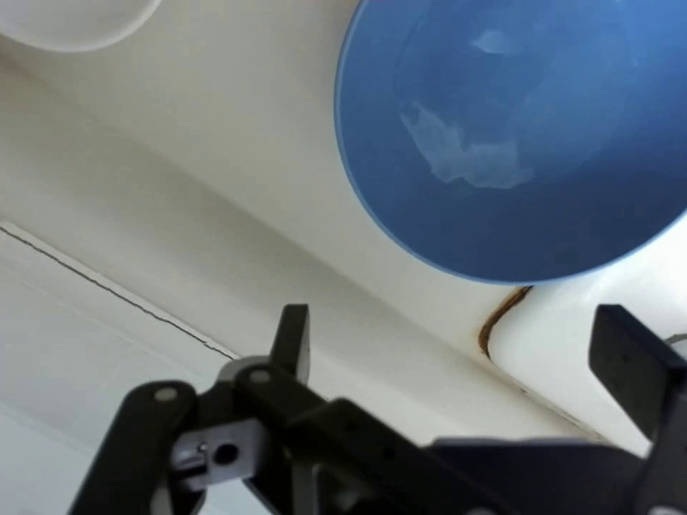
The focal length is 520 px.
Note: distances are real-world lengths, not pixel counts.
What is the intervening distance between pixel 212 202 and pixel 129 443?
0.25 m

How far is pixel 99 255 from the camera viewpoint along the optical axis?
277 millimetres

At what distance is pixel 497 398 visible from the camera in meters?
0.36

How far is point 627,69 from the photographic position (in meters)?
0.26

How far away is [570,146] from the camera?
28.4 cm

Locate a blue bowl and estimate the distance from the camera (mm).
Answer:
(557, 229), 279 mm

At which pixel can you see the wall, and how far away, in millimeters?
(19, 373), 227 millimeters

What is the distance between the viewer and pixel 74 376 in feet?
0.78

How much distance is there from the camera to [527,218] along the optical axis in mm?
289

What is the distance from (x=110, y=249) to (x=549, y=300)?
26.3cm

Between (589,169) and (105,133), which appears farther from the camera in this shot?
(105,133)

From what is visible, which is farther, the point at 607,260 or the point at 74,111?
the point at 74,111

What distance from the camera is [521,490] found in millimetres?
84

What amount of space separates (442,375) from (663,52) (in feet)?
0.71

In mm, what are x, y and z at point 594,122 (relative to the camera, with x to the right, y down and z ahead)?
(134, -72, 277)

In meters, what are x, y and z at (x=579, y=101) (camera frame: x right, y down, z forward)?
(0.124, -0.082, 0.274)

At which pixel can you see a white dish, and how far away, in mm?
[64,21], 261 mm

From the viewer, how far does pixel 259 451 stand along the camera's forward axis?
0.380ft

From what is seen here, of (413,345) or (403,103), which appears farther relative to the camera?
(413,345)

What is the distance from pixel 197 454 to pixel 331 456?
37mm

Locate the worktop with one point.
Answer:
[264,144]
